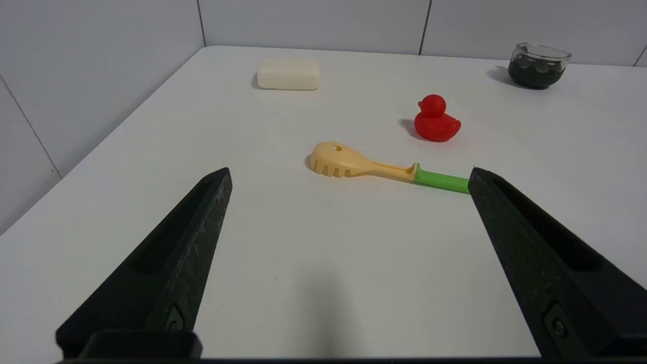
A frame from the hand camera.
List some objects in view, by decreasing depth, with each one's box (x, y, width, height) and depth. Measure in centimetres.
1. glass bowl: [508, 42, 63, 47], 48.0 cm
2. white sponge block: [257, 59, 63, 31], 45.8 cm
3. red rubber duck: [414, 95, 47, 47], 36.4 cm
4. yellow green pasta spoon: [310, 142, 159, 52], 30.9 cm

